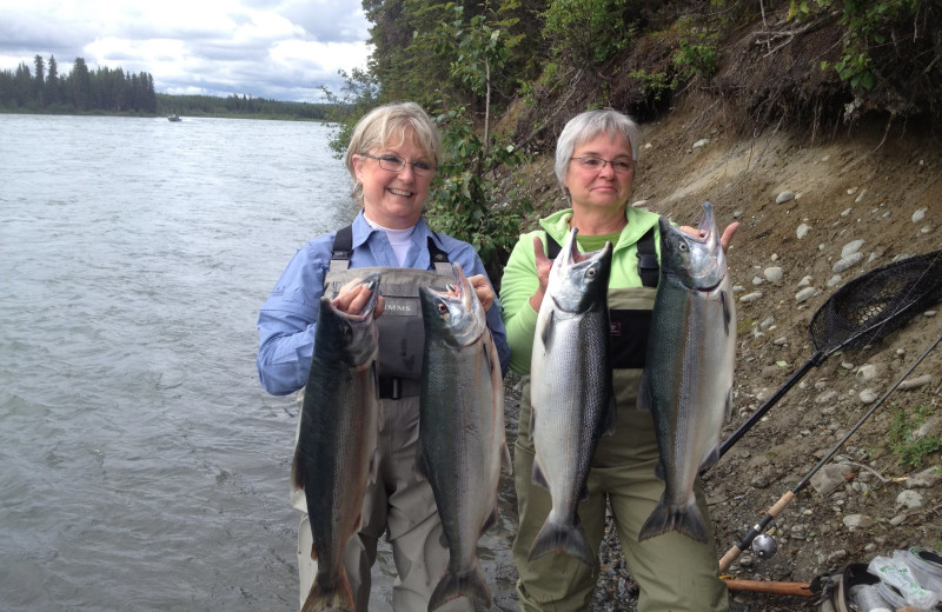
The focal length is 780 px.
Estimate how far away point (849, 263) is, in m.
6.43
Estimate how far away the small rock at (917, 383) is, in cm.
488.7
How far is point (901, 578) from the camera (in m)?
3.45
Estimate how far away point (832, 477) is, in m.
4.68
